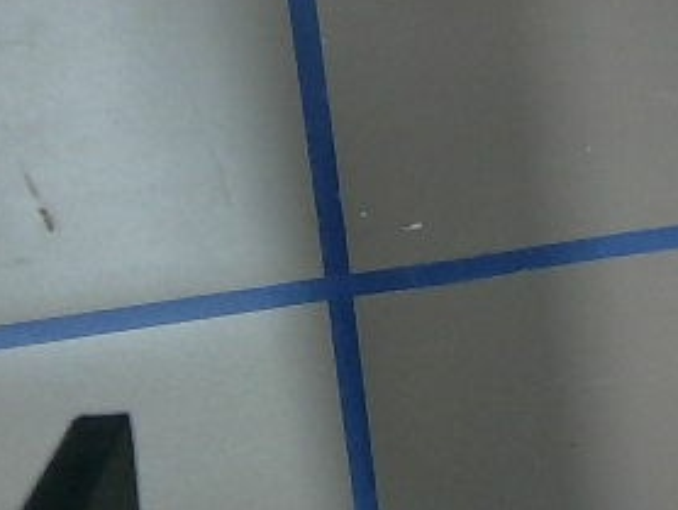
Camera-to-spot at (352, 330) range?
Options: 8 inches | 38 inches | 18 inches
18 inches
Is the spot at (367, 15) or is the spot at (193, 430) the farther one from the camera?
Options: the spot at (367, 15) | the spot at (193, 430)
the spot at (193, 430)
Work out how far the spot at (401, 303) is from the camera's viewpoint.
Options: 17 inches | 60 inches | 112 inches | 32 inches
17 inches
